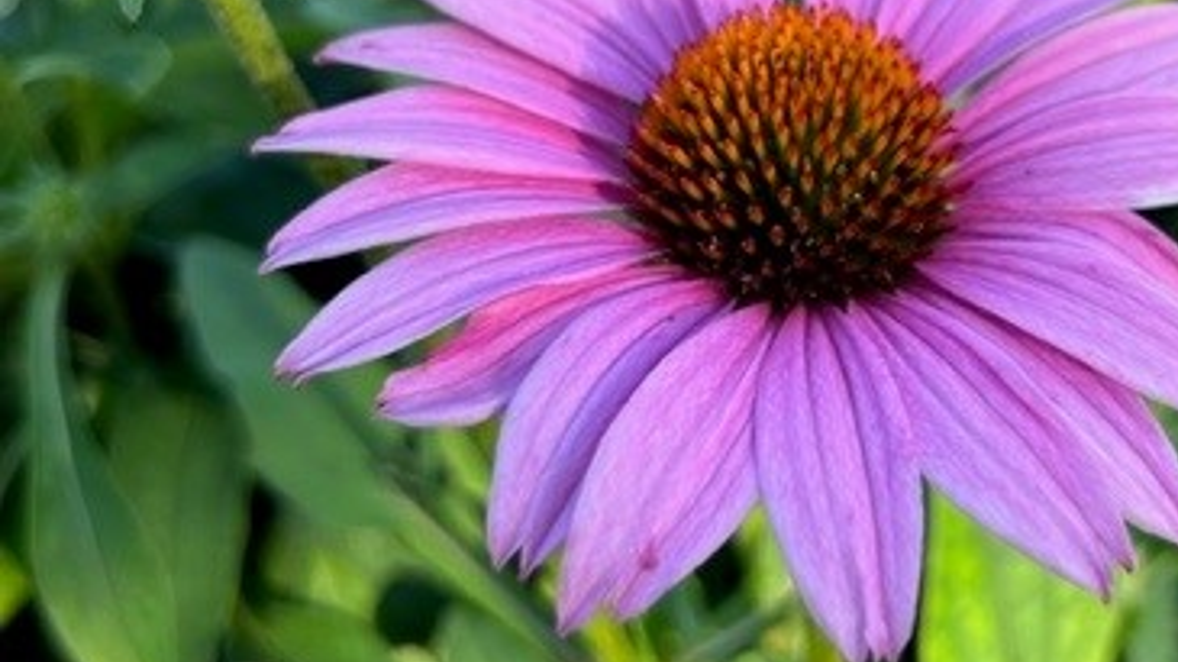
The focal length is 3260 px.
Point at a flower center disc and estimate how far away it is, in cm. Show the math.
Location: (795, 159)
Edges: (630, 146), (950, 172)
Span in pixels = √((950 − 630)² + (172 − 146)²) = 321 px
Real span ≈ 3.2 cm
Distance from the camera = focal length × real span ÷ span in pixels = 3260 × 3.2 ÷ 321 = 32.5 cm
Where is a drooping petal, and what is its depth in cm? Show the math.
Location: (450, 285)
Edges: (275, 363), (621, 227)
Span in pixels = √((621 − 275)² + (363 − 227)²) = 372 px
Real span ≈ 3.5 cm
Distance from the camera = focal length × real span ÷ span in pixels = 3260 × 3.5 ÷ 372 = 30.7 cm
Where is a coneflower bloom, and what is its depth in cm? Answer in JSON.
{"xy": [795, 234], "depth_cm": 32.6}
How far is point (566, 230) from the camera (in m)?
0.32
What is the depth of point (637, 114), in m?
0.35
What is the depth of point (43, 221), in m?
0.42
